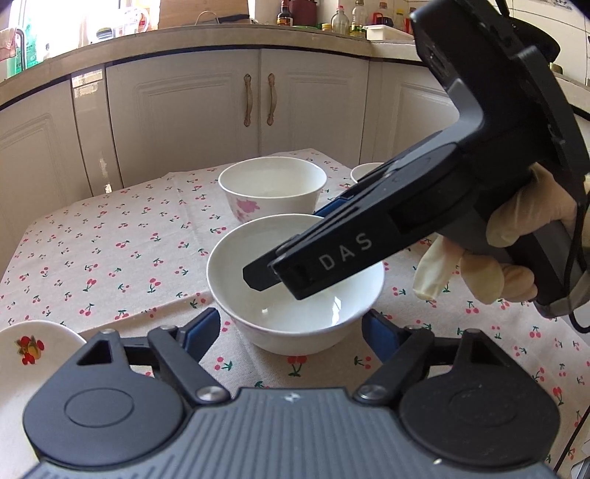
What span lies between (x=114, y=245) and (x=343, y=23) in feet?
3.53

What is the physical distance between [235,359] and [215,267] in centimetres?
6.3

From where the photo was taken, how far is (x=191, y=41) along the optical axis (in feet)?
1.45

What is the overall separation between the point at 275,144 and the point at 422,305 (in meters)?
0.65

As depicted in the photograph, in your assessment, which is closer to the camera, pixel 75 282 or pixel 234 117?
pixel 75 282

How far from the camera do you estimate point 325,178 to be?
27.4 cm

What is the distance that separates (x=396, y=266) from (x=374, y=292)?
0.352 ft

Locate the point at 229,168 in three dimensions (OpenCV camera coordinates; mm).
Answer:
(-70, -88, 294)

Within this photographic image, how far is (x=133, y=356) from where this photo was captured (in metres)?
0.08

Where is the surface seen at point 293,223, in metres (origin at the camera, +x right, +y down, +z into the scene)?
(0.001, -0.018, 0.204)

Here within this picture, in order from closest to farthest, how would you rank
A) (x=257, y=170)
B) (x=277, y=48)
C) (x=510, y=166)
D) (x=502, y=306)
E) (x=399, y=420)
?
(x=399, y=420), (x=510, y=166), (x=502, y=306), (x=257, y=170), (x=277, y=48)

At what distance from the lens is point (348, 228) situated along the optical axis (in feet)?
0.27

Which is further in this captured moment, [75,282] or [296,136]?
[296,136]

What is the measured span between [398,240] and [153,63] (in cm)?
66.4

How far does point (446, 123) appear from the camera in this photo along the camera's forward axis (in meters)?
0.59

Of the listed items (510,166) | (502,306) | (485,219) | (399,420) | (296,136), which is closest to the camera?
(399,420)

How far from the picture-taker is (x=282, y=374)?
0.531 feet

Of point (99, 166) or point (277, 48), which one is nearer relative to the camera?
point (99, 166)

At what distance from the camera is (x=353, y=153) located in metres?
0.90

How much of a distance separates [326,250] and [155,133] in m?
0.65

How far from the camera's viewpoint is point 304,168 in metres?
0.31

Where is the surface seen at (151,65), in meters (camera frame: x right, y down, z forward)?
(-0.322, -0.415, 0.463)

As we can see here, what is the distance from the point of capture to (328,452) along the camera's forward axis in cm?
3.9
